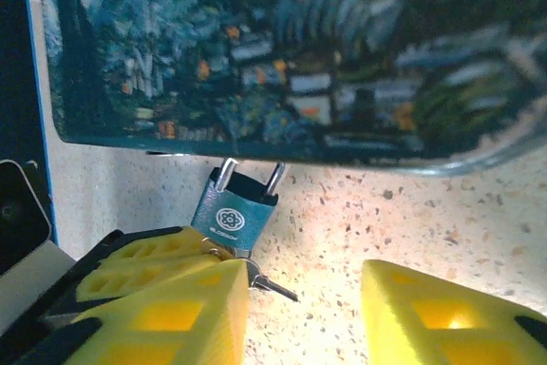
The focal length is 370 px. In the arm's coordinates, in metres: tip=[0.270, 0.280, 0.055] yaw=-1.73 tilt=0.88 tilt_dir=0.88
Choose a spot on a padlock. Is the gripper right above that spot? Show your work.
Padlock: at (232, 209)
Going straight down, the gripper lands at: (400, 238)
Offset right in the image ≈ -0.039 m
Offset up in the image ≈ 0.010 m
Image right, in the arm's axes = (cos(yaw), sin(yaw)) = (cos(-1.73), sin(-1.73)) = (-0.159, -0.987)
Image up, in the arm's axes = (-sin(yaw), cos(yaw)) = (0.987, -0.159)
Move = offset right × image right + offset up × image up = -0.039 × (-0.159, -0.987) + 0.010 × (0.987, -0.159) = (0.016, 0.037) m
New position = tip + move = (0.270, 0.280) + (0.016, 0.037) = (0.286, 0.317) m
Length of the move = √(0.016² + 0.037²) = 0.040 m
Lined up (within 0.02 m)? 0.040 ≥ 0.02, so no
